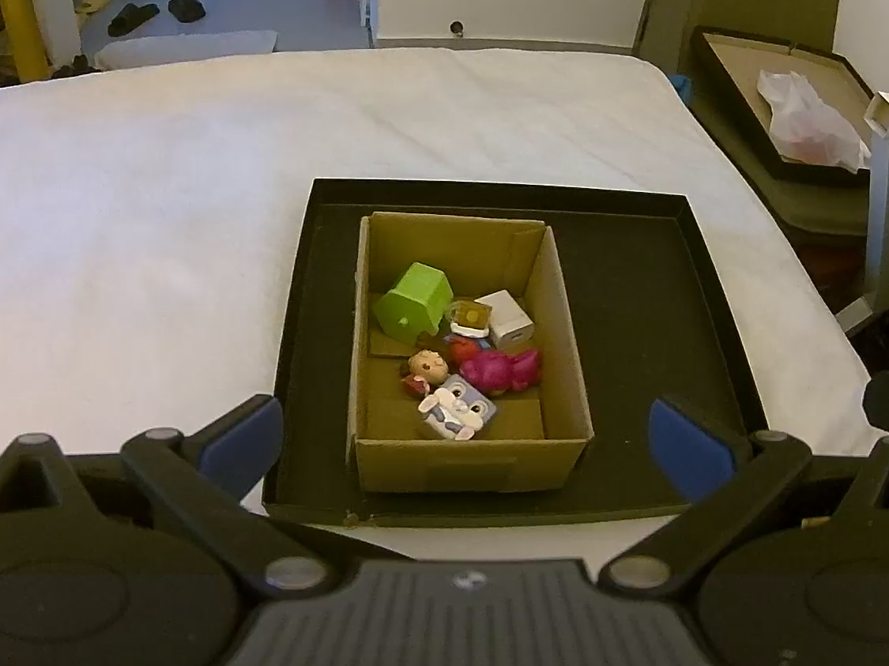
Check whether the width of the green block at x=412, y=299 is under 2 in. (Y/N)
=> N
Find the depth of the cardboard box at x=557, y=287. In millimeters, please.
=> 450 mm
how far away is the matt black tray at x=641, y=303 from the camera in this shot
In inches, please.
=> 22.3 in
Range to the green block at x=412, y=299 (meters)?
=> 0.465 m
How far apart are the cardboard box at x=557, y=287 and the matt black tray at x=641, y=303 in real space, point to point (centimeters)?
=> 15.7 cm
